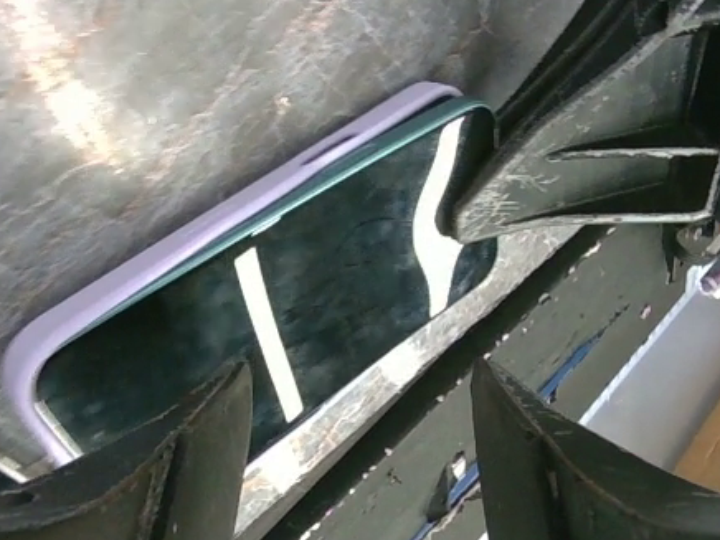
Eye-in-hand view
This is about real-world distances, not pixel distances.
How far is the spot at [184, 94] away from the spot at [479, 413]? Answer: 9.9 centimeters
From the viewpoint of this shot, is the spot at [651, 352] under 20 centimeters away? Return a boolean. Answer: false
Checking: how far is the spot at [679, 273] from the spot at [719, 448]? Answer: 25.3 centimeters
Find the real distance, not the image one, between the spot at [651, 352] and the spot at [473, 91]. Answer: 28.3 centimeters
